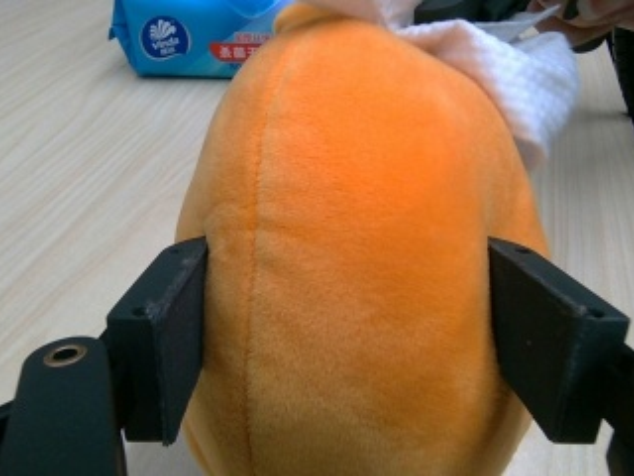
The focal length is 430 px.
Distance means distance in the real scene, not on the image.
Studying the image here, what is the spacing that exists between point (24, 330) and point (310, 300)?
162 mm

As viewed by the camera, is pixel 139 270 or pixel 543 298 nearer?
pixel 543 298

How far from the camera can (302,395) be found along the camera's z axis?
6.8 cm

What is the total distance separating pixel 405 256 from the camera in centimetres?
7.7

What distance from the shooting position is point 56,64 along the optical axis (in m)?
0.337

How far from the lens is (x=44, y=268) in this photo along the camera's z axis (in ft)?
0.650

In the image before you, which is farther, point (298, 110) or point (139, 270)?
point (139, 270)

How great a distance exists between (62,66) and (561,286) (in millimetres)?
384

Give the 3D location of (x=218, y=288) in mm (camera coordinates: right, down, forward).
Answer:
(-19, 10, 81)

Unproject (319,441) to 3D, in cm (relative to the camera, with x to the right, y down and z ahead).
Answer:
(0.0, 3.2, 6.7)

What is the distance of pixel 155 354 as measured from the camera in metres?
0.065

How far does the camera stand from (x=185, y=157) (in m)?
0.256

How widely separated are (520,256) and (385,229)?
2.9cm

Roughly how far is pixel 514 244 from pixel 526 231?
0.016 m

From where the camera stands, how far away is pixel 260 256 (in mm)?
77

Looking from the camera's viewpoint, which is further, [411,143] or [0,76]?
[0,76]

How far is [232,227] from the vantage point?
0.267 feet

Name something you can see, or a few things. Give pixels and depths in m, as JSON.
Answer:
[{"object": "orange plush", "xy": [351, 246], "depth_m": 0.076}]
